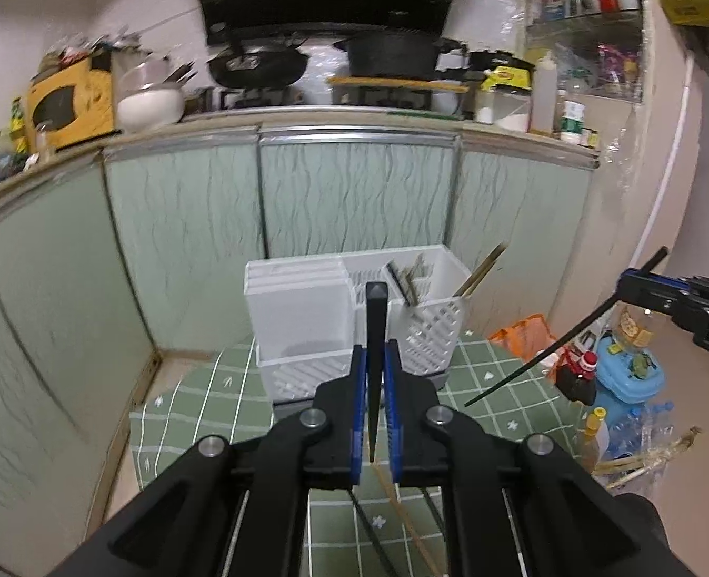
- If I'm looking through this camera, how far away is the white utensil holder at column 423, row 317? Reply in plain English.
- It's 34.1 cm away.
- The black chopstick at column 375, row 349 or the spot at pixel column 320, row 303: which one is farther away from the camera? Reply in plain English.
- The spot at pixel column 320, row 303 is further away.
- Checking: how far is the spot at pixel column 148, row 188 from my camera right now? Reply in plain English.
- Maybe 66.3 cm.
